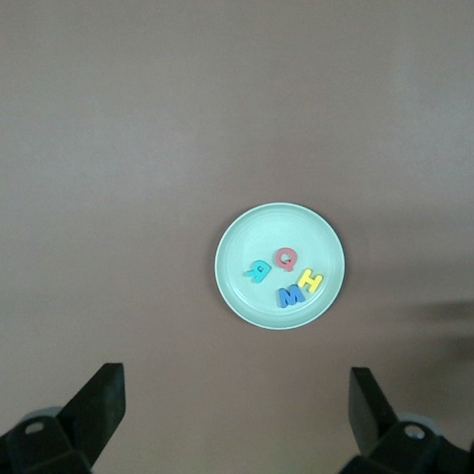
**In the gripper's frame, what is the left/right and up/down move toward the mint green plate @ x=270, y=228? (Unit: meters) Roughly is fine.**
Right: 0.02 m, up: 0.04 m.

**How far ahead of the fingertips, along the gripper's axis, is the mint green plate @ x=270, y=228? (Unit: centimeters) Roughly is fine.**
44 cm.

